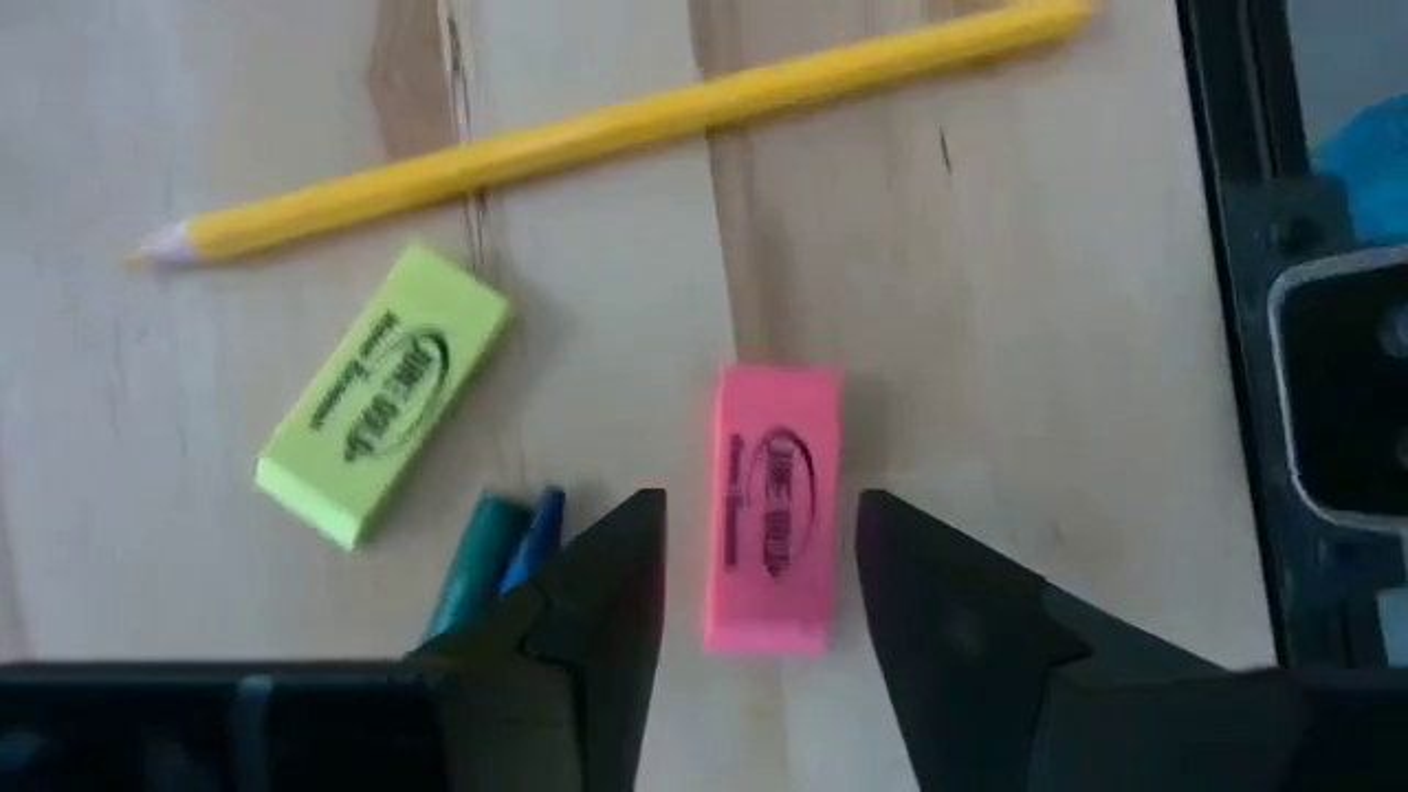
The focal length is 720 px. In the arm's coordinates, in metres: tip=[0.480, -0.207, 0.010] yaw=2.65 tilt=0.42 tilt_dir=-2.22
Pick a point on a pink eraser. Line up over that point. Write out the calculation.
Pink eraser: pixel (779, 403)
Spot straight below the gripper: (768, 522)
Error right in the picture ≈ 0.001 m
Error up in the picture ≈ 0.019 m
Picture right, in the arm's axes = (cos(yaw), sin(yaw)) = (cos(2.65), sin(2.65)) = (-0.882, 0.472)
Picture up, in the arm's axes = (-sin(yaw), cos(yaw)) = (-0.472, -0.882)
Move = error right × picture right + error up × picture up = 0.001 × (-0.882, 0.472) + 0.019 × (-0.472, -0.882) = (-0.010, -0.016) m
Goal = tip + move = (0.480, -0.207) + (-0.010, -0.016) = (0.470, -0.223) m
Distance to move = √((-0.010)² + (-0.016)²) = 0.019 m
Already lined up (within 0.02 m)? 0.019 < 0.02, so yes
